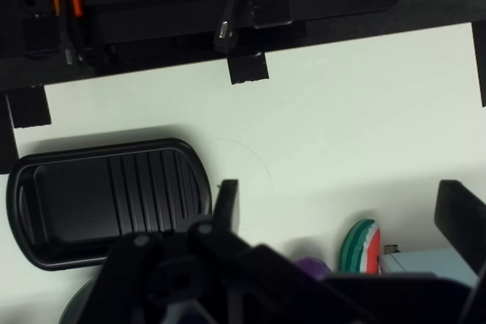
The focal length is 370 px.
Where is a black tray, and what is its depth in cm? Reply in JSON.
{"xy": [92, 194], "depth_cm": 49.3}
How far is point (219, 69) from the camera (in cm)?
47.9
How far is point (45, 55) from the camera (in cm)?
48.5
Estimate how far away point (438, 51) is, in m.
0.48
